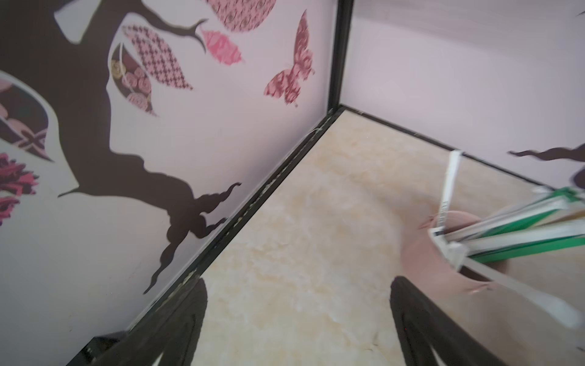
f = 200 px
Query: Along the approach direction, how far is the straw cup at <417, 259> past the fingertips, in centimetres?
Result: 17 cm or so.
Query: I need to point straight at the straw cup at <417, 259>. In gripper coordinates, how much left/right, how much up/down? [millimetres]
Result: You'd move 196 mm right and 170 mm down.
